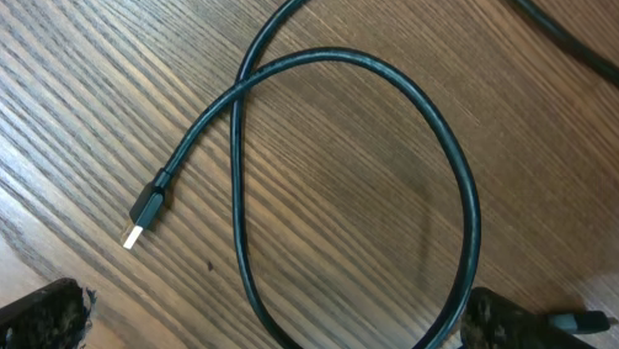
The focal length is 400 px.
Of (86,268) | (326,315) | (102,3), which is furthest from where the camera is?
(326,315)

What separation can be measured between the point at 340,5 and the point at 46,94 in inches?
5.70

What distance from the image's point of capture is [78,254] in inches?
7.59

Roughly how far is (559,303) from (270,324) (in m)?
0.172

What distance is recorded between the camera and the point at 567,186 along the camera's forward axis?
9.14 inches

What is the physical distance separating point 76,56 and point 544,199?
253mm

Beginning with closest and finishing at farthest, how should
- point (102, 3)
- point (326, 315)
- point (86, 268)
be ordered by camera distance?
point (102, 3), point (86, 268), point (326, 315)

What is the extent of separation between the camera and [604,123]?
8.96 inches

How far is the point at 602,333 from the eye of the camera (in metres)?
0.258

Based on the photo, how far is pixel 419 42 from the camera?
20.0 centimetres

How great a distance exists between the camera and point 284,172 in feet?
0.664

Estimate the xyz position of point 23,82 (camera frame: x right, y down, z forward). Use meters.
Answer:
(-0.132, -0.043, 0.172)

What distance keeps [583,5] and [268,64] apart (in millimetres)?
165

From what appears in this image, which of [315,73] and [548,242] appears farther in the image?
[548,242]

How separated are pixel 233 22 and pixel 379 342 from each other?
0.189 meters

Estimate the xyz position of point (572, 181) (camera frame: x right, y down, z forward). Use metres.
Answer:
(0.146, 0.004, 0.232)

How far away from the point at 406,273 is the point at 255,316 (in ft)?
0.283

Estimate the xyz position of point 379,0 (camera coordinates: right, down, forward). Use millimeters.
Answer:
(34, -84, 193)

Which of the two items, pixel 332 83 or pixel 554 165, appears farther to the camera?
pixel 554 165

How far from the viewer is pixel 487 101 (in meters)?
0.213

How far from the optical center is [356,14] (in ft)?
0.630

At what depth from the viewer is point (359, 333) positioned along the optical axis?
22.9 centimetres

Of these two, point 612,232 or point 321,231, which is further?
point 612,232
